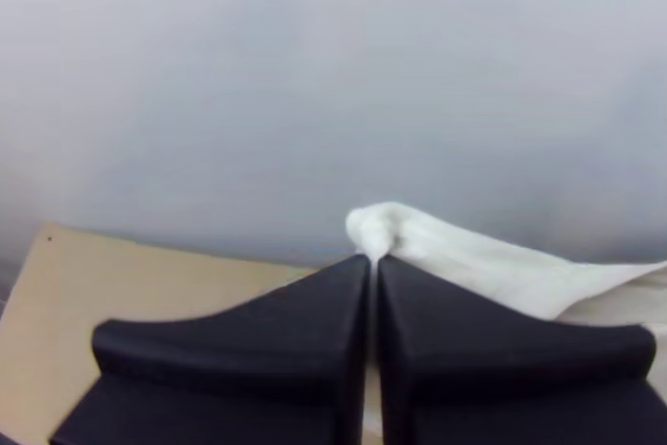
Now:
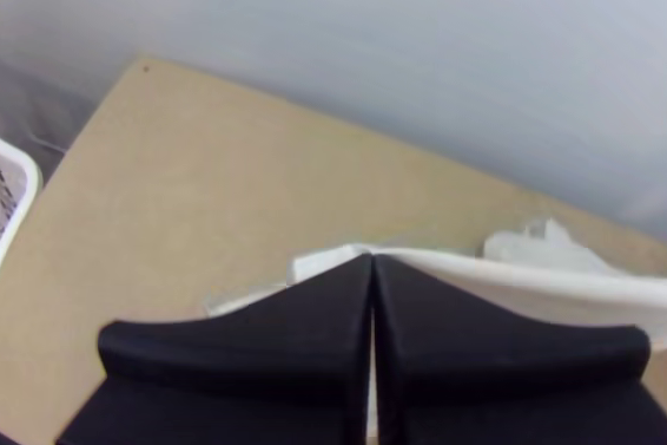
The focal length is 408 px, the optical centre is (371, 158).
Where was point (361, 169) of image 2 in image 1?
hidden
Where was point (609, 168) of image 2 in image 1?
[563, 224]
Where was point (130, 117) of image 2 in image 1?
[41, 295]
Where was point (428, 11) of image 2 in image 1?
[274, 130]
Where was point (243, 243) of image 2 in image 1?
hidden
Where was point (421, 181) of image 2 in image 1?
hidden
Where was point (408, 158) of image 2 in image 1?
hidden
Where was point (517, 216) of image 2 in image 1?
hidden
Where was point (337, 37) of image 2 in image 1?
[199, 180]
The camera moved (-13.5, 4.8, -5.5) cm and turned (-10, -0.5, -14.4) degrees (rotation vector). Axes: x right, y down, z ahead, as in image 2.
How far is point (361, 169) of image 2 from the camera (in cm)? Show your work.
Match in image 1: hidden, so can't triangulate
Estimated depth ≈ 50.4 cm
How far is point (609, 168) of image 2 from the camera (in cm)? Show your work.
Match in image 1: (563, 224)
Lens distortion: too large to triangulate
Estimated depth ≈ 57.2 cm
